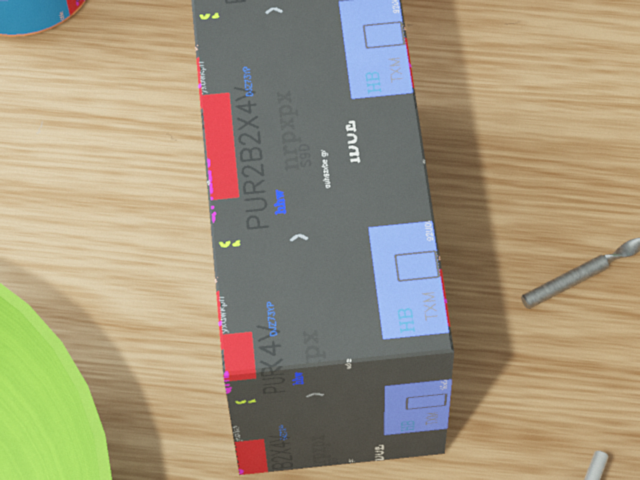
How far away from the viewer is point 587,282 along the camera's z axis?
59.8 centimetres

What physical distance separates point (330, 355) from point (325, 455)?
64 millimetres

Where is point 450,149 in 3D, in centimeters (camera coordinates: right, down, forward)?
(4.3, -3.0, 62.3)

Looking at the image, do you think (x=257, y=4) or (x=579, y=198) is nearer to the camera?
(x=257, y=4)

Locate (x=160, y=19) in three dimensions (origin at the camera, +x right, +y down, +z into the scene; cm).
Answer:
(-5.5, -7.6, 65.0)

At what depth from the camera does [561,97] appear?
0.631m

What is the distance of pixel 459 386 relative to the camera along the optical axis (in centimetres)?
58.2

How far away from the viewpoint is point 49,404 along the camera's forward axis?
1.771 ft

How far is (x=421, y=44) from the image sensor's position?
64.3 centimetres

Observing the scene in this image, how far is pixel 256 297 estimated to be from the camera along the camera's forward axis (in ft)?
1.693

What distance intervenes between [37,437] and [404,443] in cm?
10.7

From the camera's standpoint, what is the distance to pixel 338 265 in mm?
520

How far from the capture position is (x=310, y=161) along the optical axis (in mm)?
536

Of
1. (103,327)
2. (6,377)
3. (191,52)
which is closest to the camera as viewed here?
(6,377)

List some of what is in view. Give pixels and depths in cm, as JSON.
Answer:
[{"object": "box", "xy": [321, 234], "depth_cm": 52.5}]

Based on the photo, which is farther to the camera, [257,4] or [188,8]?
[188,8]

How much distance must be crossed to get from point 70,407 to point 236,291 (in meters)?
0.059

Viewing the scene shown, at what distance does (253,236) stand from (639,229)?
14.6 cm
